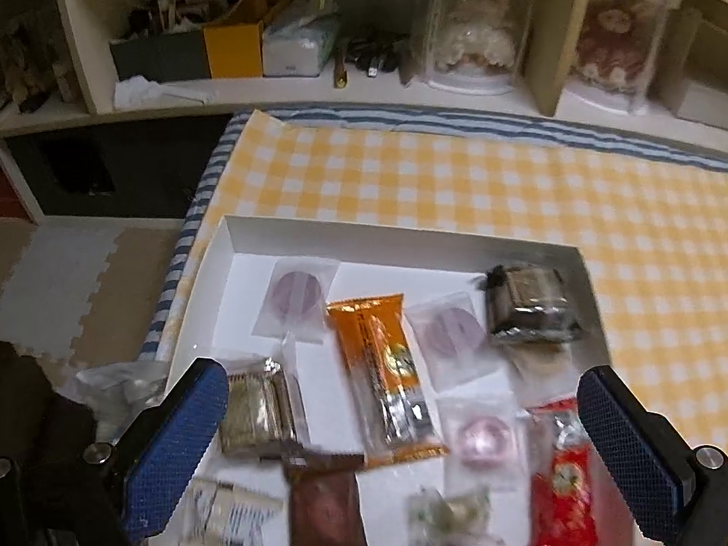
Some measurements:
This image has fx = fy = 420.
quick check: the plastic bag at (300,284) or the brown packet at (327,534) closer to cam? The brown packet
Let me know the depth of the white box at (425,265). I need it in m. About 0.377 m
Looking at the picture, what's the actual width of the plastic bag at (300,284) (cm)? About 5.2 cm
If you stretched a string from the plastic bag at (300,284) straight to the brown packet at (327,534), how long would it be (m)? About 0.205 m
